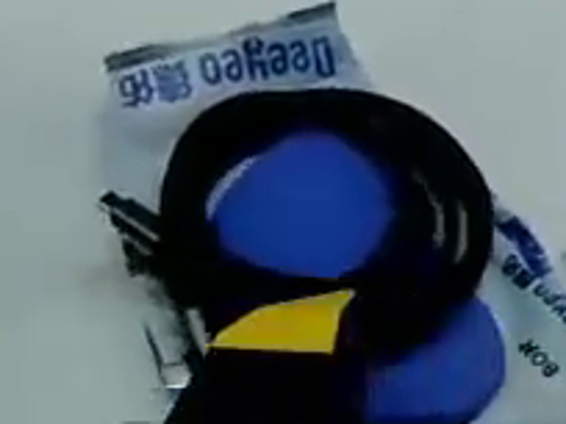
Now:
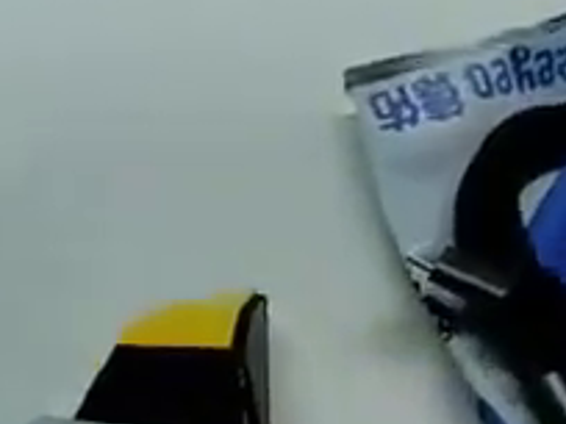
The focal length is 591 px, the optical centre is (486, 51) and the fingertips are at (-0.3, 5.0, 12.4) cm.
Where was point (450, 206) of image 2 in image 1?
[162, 174]
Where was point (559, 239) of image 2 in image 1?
[242, 207]
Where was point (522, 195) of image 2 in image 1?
[233, 169]
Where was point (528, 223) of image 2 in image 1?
[219, 191]
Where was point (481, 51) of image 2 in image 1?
[220, 42]
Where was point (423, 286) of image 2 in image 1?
[124, 235]
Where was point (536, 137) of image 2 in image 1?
[245, 119]
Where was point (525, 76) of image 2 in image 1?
[257, 65]
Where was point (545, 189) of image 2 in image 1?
[248, 165]
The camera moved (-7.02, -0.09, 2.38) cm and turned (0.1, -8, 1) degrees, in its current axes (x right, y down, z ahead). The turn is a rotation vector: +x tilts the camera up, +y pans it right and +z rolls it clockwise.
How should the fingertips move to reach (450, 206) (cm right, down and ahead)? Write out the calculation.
Match in image 1: (162, 174)
Lens distortion: too large to triangulate
Estimated depth ≈ 15.8 cm
Right of the camera = (x - centre x) × depth / focal length = (450 - 486) × 15.8 / 591 = -1.0 cm
Down from the camera = (y - centre y) × depth / focal length = (206 - 51) × 15.8 / 591 = 4.1 cm
From the fingertips = (right, down, depth) - fingertips = (-1.0, 4.1, 15.8) - (-0.3, 5.0, 12.4) = (-0.7, -0.9, 3.4) cm
Between the fingers? no
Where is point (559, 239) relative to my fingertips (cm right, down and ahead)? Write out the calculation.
Match in image 1: (242, 207)
Lens distortion: too large to triangulate
Estimated depth ≈ 15.4 cm
Right of the camera ≈ 2.0 cm
Down from the camera ≈ 5.1 cm
From the fingertips = (right, down, depth) - fingertips = (2.0, 5.1, 15.4) - (-0.3, 5.0, 12.4) = (2.3, 0.1, 3.0) cm
Between the fingers? no
